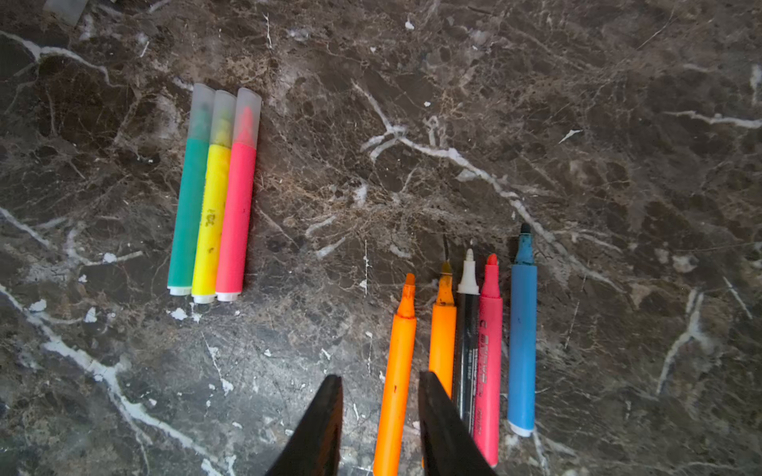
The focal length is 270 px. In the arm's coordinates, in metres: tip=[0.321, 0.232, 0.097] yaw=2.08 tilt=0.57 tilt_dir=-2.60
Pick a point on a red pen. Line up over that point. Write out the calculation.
Red pen: pixel (490, 301)
Going straight down, the gripper lands at: (384, 330)
Gap right in the picture ≈ 0.068 m
Gap up in the picture ≈ 0.021 m
Picture right, in the arm's axes = (cos(yaw), sin(yaw)) = (cos(2.08), sin(2.08)) = (-0.487, 0.873)
Picture up, in the arm's axes = (-sin(yaw), cos(yaw)) = (-0.873, -0.487)
Move = gap right × picture right + gap up × picture up = 0.068 × (-0.487, 0.873) + 0.021 × (-0.873, -0.487) = (-0.051, 0.049) m
Target = tip + move = (0.321, 0.232) + (-0.051, 0.049) = (0.270, 0.281) m
Distance to move = √((-0.051)² + 0.049²) = 0.071 m
Lined up before moving (within 0.02 m)? 0.071 ≥ 0.02, so no
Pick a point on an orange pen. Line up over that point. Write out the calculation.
Orange pen: pixel (403, 326)
Going straight down, the gripper lands at: (384, 330)
Gap right in the picture ≈ 0.012 m
Gap up in the picture ≈ 0.006 m
Picture right, in the arm's axes = (cos(yaw), sin(yaw)) = (cos(2.08), sin(2.08)) = (-0.487, 0.873)
Picture up, in the arm's axes = (-sin(yaw), cos(yaw)) = (-0.873, -0.487)
Move = gap right × picture right + gap up × picture up = 0.012 × (-0.487, 0.873) + 0.006 × (-0.873, -0.487) = (-0.011, 0.008) m
Target = tip + move = (0.321, 0.232) + (-0.011, 0.008) = (0.310, 0.240) m
Distance to move = √((-0.011)² + 0.008²) = 0.014 m
Lined up before moving (within 0.02 m)? 0.014 < 0.02, so yes
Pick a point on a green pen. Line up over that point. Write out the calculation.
Green pen: pixel (202, 103)
Going straight down, the gripper lands at: (384, 330)
Gap right in the picture ≈ -0.123 m
Gap up in the picture ≈ 0.143 m
Picture right, in the arm's axes = (cos(yaw), sin(yaw)) = (cos(2.08), sin(2.08)) = (-0.487, 0.873)
Picture up, in the arm's axes = (-sin(yaw), cos(yaw)) = (-0.873, -0.487)
Move = gap right × picture right + gap up × picture up = -0.123 × (-0.487, 0.873) + 0.143 × (-0.873, -0.487) = (-0.065, -0.177) m
Target = tip + move = (0.321, 0.232) + (-0.065, -0.177) = (0.256, 0.055) m
Distance to move = √((-0.065)² + (-0.177)²) = 0.189 m
Lined up before moving (within 0.02 m)? 0.189 ≥ 0.02, so no
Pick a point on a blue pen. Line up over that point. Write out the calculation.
Blue pen: pixel (522, 342)
Going straight down, the gripper lands at: (384, 330)
Gap right in the picture ≈ 0.086 m
Gap up in the picture ≈ -0.003 m
Picture right, in the arm's axes = (cos(yaw), sin(yaw)) = (cos(2.08), sin(2.08)) = (-0.487, 0.873)
Picture up, in the arm's axes = (-sin(yaw), cos(yaw)) = (-0.873, -0.487)
Move = gap right × picture right + gap up × picture up = 0.086 × (-0.487, 0.873) + (-0.003) × (-0.873, -0.487) = (-0.039, 0.077) m
Target = tip + move = (0.321, 0.232) + (-0.039, 0.077) = (0.282, 0.309) m
Distance to move = √((-0.039)² + 0.077²) = 0.086 m
Lined up before moving (within 0.02 m)? 0.086 ≥ 0.02, so no
